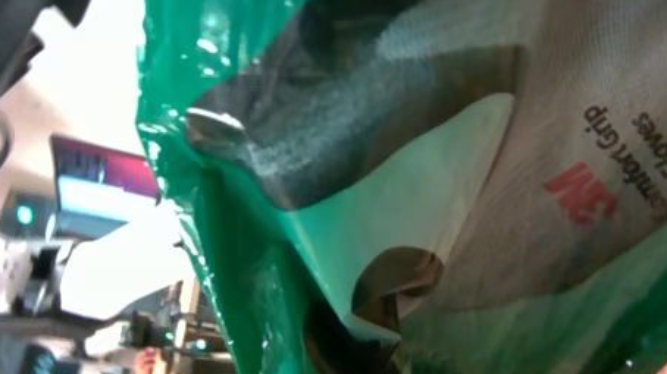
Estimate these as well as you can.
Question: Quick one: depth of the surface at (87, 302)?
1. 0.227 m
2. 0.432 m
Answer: 2

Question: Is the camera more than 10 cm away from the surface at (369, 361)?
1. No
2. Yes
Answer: 1

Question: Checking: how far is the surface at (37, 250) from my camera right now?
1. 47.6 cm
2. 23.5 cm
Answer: 1

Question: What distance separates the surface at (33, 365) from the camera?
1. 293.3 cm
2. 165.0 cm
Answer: 1

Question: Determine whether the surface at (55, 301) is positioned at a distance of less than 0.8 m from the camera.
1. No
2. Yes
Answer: 2

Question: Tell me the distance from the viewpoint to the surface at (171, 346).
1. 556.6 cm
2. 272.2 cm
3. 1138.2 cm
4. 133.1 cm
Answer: 4

